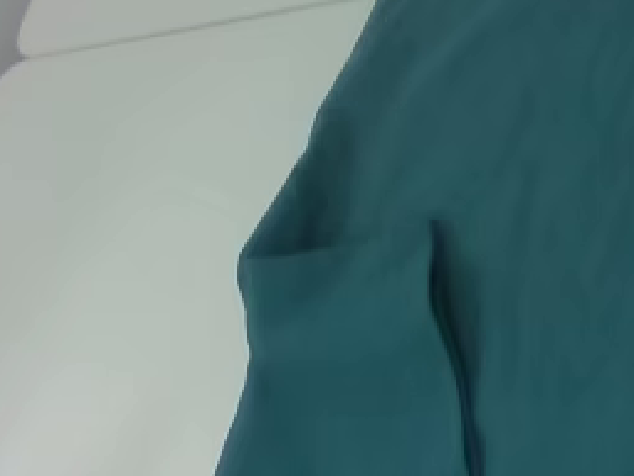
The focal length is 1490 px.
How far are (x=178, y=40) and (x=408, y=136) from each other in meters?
0.228

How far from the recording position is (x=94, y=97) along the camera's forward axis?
0.780m

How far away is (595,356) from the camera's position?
1.419ft

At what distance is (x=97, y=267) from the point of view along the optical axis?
696 mm

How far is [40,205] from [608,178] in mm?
387

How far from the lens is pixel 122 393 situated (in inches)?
24.89

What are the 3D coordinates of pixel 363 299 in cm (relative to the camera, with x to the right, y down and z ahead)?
(1.6, 2.1, 51.5)

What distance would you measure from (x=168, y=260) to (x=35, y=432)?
100 millimetres

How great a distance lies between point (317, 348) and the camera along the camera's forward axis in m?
0.521

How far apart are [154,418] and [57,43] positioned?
31.2 centimetres

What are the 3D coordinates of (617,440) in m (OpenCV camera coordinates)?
(0.084, 0.057, 0.414)

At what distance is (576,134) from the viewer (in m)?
0.480

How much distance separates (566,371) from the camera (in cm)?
43.8

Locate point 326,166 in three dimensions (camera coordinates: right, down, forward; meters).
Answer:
(0.004, -0.027, 0.562)

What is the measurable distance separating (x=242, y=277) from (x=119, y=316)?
0.429 feet

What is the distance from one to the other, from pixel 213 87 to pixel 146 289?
0.102 meters

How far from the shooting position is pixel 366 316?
0.509 metres

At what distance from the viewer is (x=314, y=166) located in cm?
56.3
